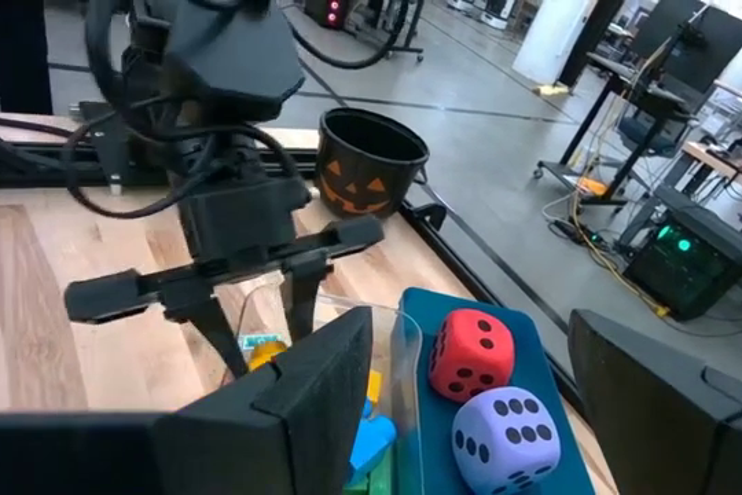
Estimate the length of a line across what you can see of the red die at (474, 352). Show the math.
Actual size ≈ 10.8 cm
Opposite edges: (458, 402), (487, 314)
Size in pixels = √((487 − 458)² + (402 − 314)²) = 93 px
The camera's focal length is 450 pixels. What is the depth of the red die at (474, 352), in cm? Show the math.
Distance from the camera = focal length × actual size ÷ size in pixels = 450 × 10.8 ÷ 93 = 52.3 cm
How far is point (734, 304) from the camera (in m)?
3.338
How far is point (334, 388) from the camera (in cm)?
7.6
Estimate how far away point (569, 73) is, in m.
5.681
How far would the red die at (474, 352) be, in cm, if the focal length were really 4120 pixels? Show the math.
Distance from the camera = focal length × actual size ÷ size in pixels = 4120 × 10.8 ÷ 93 = 478.5 cm
